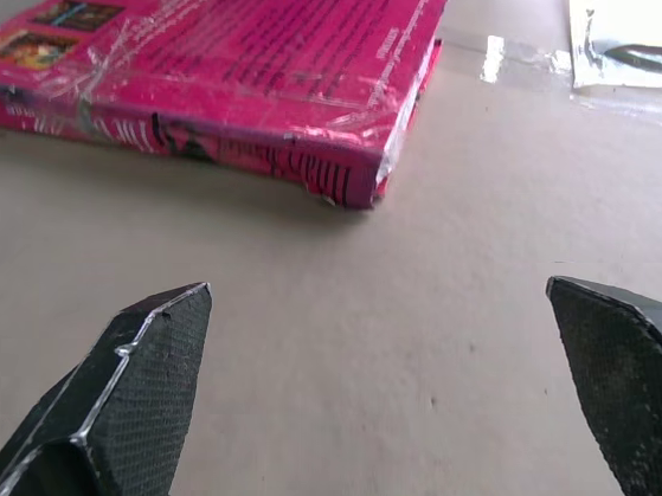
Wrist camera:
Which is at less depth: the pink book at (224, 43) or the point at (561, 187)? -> The point at (561, 187).
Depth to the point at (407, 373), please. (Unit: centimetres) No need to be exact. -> About 14 cm.
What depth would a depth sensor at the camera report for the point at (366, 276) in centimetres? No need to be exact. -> About 16 cm.
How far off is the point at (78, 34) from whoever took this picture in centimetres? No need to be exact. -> About 22 cm.
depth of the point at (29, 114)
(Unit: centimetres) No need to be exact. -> About 20 cm.
